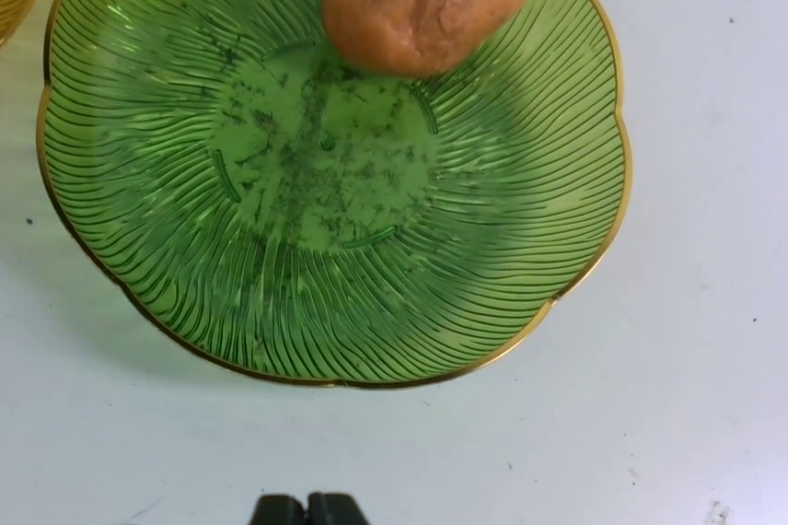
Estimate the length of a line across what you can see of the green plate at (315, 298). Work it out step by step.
Real size ≈ 24.3 cm
Edges: (47, 190), (630, 190)
Size in the image = 630 − 47 = 583 px
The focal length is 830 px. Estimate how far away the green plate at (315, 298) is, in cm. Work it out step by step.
Distance from the camera = focal length × real size ÷ size in the image = 830 × 24.3 ÷ 583 = 34.6 cm
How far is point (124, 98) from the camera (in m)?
0.38
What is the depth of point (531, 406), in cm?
36.7
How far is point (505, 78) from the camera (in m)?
0.39
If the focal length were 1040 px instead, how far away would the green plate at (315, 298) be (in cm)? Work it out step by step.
Distance from the camera = focal length × real size ÷ size in the image = 1040 × 24.3 ÷ 583 = 43.3 cm
